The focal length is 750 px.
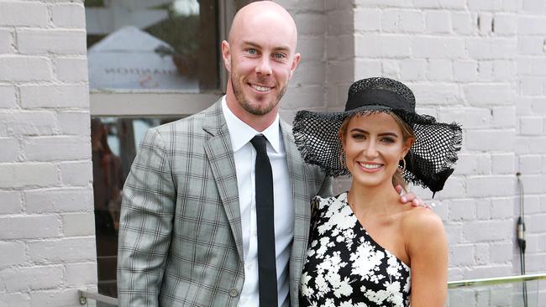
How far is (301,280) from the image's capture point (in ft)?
7.80

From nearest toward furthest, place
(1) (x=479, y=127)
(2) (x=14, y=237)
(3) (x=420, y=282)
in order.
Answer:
(3) (x=420, y=282), (2) (x=14, y=237), (1) (x=479, y=127)

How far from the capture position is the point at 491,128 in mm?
3770

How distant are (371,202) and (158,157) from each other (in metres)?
0.69

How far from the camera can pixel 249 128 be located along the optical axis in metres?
2.37

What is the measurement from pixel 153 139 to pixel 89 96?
1250 millimetres

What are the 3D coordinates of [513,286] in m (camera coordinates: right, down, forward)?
(1.00, 0.55, 3.10)

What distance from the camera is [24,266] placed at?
124 inches

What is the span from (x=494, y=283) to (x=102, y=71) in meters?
2.05

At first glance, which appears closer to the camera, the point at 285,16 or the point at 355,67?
the point at 285,16

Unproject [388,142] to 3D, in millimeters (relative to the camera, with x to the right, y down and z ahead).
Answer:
(356, -35, 2301)

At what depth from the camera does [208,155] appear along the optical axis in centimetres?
231

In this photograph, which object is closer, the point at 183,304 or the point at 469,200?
the point at 183,304

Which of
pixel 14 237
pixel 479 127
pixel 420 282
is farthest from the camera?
pixel 479 127

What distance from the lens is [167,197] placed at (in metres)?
2.26

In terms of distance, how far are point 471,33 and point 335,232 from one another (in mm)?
1733

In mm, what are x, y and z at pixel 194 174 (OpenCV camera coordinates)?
(-241, 63, 2283)

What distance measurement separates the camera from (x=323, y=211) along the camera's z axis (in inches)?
99.0

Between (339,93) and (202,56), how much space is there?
0.74m

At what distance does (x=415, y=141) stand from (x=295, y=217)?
459 millimetres

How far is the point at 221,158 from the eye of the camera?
2320 mm

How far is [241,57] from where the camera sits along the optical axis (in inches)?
90.2

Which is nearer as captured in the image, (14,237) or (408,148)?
(408,148)
